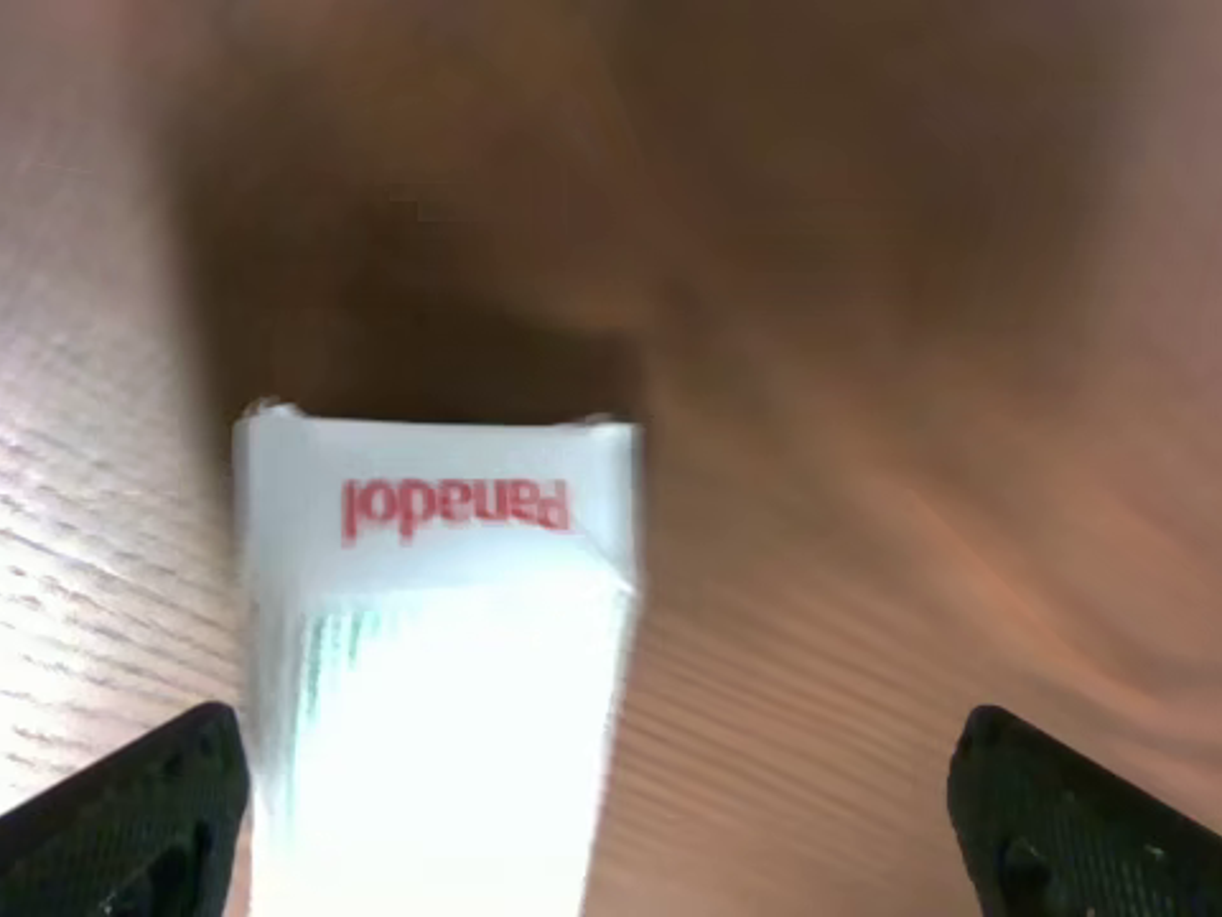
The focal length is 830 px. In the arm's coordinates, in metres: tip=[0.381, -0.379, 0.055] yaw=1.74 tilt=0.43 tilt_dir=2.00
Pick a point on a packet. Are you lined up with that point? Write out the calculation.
Packet: pixel (441, 536)
Spot straight below the gripper: (512, 641)
Offset right in the picture ~ -0.008 m
Offset up in the picture ~ 0.017 m
Picture right, in the arm's axes = (cos(yaw), sin(yaw)) = (cos(1.74), sin(1.74)) = (-0.168, 0.986)
Picture up, in the arm's axes = (-sin(yaw), cos(yaw)) = (-0.986, -0.168)
Move = offset right * picture right + offset up * picture up = -0.008 * (-0.168, 0.986) + 0.017 * (-0.986, -0.168) = (-0.015, -0.011) m
Goal = tip + move = (0.381, -0.379) + (-0.015, -0.011) = (0.366, -0.390) m
Length of the move = sqrt((-0.015)**2 + (-0.011)**2) = 0.019 m
Lined up (within 0.02 m)? 0.019 < 0.02, so yes
